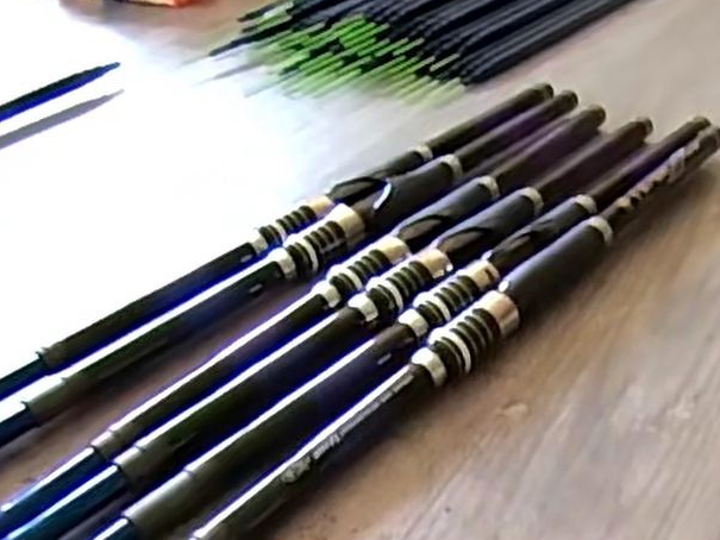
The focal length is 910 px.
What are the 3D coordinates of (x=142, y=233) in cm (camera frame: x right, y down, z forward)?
(-17.4, -2.9, 73.3)

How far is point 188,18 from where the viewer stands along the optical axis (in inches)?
46.55

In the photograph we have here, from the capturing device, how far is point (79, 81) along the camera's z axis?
0.958 meters

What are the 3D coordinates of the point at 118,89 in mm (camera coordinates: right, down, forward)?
(-251, -187, 960)

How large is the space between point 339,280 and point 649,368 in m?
0.193

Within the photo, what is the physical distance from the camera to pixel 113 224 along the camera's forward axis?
0.741 meters

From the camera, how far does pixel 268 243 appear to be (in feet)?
2.051

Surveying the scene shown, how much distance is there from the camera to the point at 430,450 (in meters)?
0.468

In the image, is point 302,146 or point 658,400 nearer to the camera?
point 658,400

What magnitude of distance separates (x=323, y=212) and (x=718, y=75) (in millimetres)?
443

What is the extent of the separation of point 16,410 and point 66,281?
18.1 cm

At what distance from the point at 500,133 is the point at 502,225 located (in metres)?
0.149

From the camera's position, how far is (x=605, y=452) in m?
0.459

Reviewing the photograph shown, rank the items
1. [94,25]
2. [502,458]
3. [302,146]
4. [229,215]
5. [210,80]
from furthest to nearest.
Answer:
[94,25], [210,80], [302,146], [229,215], [502,458]

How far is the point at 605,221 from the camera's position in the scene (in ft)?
1.973

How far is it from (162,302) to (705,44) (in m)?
0.635

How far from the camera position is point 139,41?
1059mm

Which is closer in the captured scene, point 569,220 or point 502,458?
point 502,458

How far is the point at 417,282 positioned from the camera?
567mm

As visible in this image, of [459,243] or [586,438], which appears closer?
[586,438]

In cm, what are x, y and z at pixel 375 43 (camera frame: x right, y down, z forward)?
(1.6, -23.0, 93.3)

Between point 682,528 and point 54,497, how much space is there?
0.299m

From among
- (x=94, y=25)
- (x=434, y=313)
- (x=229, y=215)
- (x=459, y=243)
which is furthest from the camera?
(x=94, y=25)
